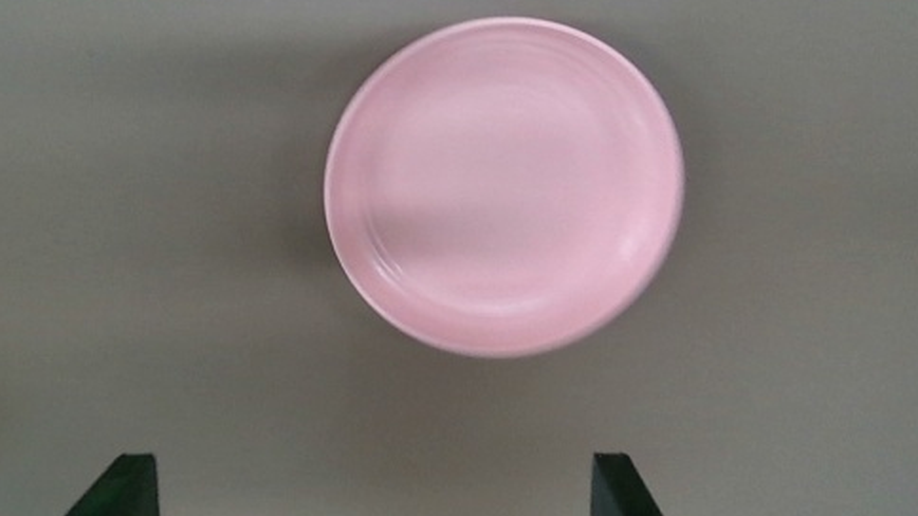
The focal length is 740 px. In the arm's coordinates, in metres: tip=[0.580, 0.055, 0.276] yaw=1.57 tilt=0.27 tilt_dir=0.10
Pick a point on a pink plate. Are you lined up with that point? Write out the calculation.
Pink plate: at (505, 184)
Going straight down, the gripper lands at: (390, 139)
Offset right in the image ≈ 0.065 m
Offset up in the image ≈ -0.031 m
Image right, in the arm's axes = (cos(yaw), sin(yaw)) = (cos(1.57), sin(1.57)) = (0.001, 1.000)
Image up, in the arm's axes = (-sin(yaw), cos(yaw)) = (-1.000, 0.001)
Move = offset right × image right + offset up × image up = 0.065 × (0.001, 1.000) + (-0.031) × (-1.000, 0.001) = (0.031, 0.065) m
Target = tip + move = (0.580, 0.055) + (0.031, 0.065) = (0.611, 0.120) m
Distance to move = √(0.031² + 0.065²) = 0.072 m
Lined up (within 0.02 m)? 0.072 ≥ 0.02, so no
